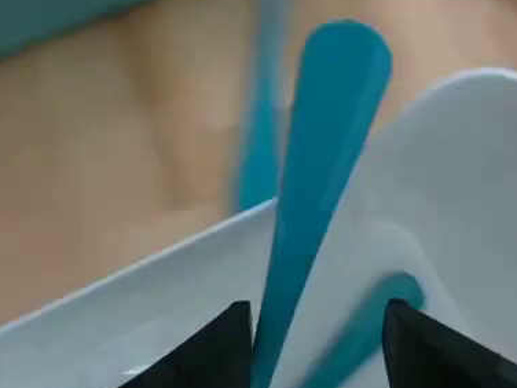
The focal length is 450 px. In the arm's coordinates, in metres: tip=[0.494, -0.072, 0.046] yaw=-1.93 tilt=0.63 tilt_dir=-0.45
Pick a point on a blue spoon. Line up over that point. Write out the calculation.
Blue spoon: pixel (355, 346)
Where the gripper would land: (304, 329)
Gap right in the image ≈ 0.018 m
Gap up in the image ≈ -0.006 m
Image right, in the arm's axes = (cos(yaw), sin(yaw)) = (cos(-1.93), sin(-1.93)) = (-0.352, -0.936)
Image up, in the arm's axes = (-sin(yaw), cos(yaw)) = (0.936, -0.352)
Move = gap right × image right + gap up × image up = 0.018 × (-0.352, -0.936) + (-0.006) × (0.936, -0.352) = (-0.012, -0.015) m
Target = tip + move = (0.494, -0.072) + (-0.012, -0.015) = (0.482, -0.087) m
Length of the move = √((-0.012)² + (-0.015)²) = 0.019 m
Lined up before moving (within 0.02 m)? 0.019 < 0.02, so yes
